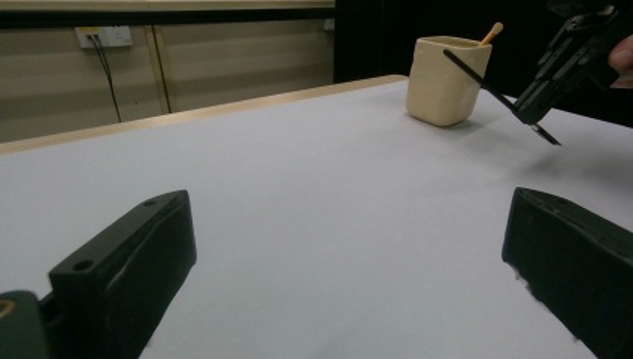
the cup z distance from camera	17 in
the cup grip opening	4 in
